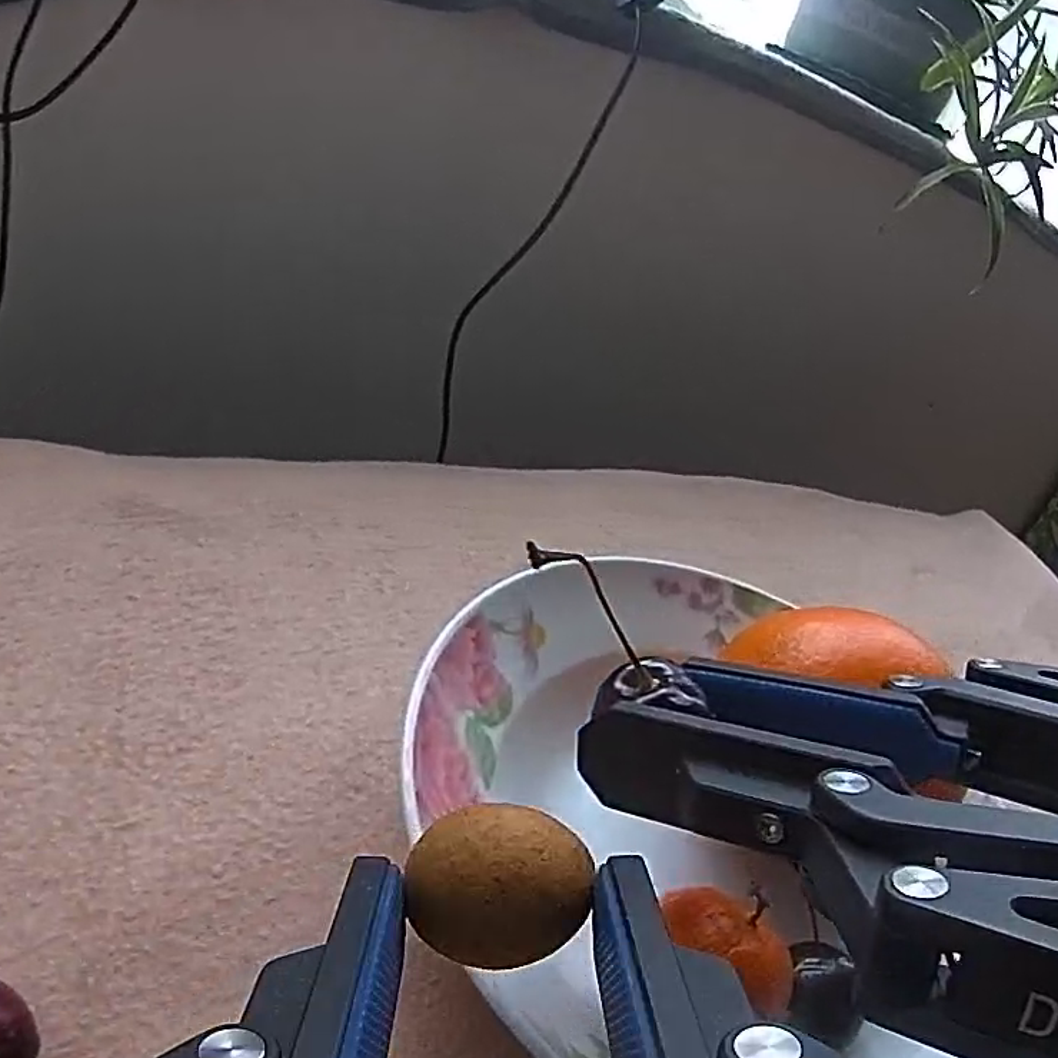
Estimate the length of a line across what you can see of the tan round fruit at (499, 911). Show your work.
Actual span ≈ 2.4 cm
Endpoints: (499, 804), (499, 970)
Span in the image = 970 - 804 = 166 px
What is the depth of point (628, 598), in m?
0.246
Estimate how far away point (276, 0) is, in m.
0.279
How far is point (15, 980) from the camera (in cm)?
14.2
